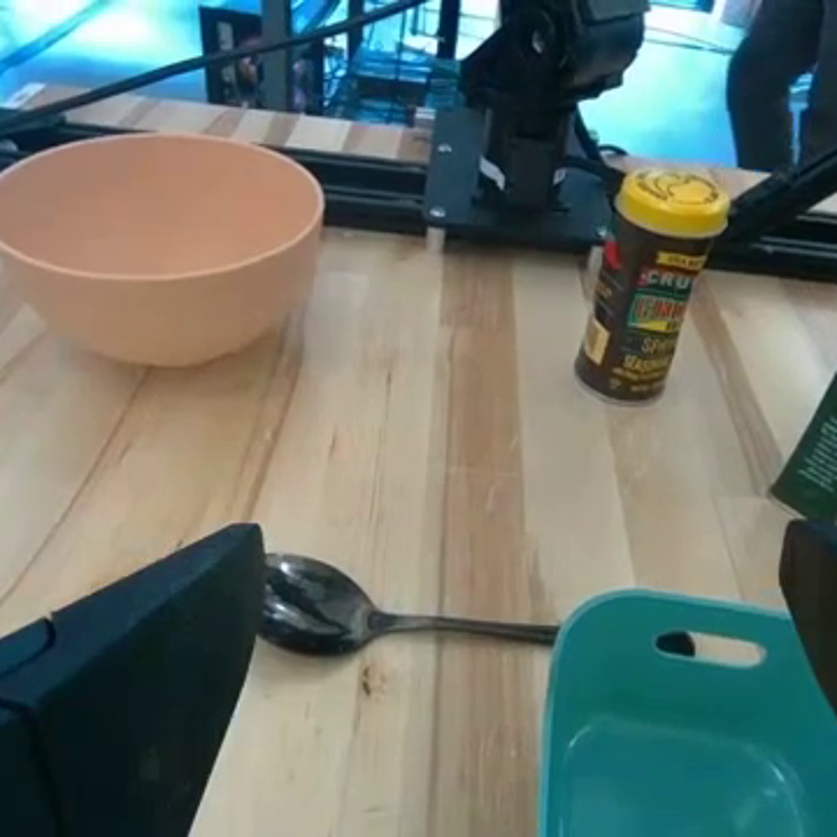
Q: Find the distance between the teal rectangular plastic bin at (698, 747) and the camera. I need it in inches. Don't use digits.
A: Ten inches.
Q: Does the black-handled metal spoon at (326, 619) sit on the left-hand side of the gripper in this picture?
A: Yes.
Q: how far are the fingertips from the wide peach-coloured bowl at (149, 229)? I need it in inches. Don't use digits.
A: Fourteen inches.
Q: Is the teal rectangular plastic bin at (698, 747) leftward or rightward of the gripper?
A: Right.
Q: If we only count the gripper's forward direction, how far is the black-handled metal spoon at (326, 619) from the fingertips? I need it in inches. Don't use digits.
A: Five inches.
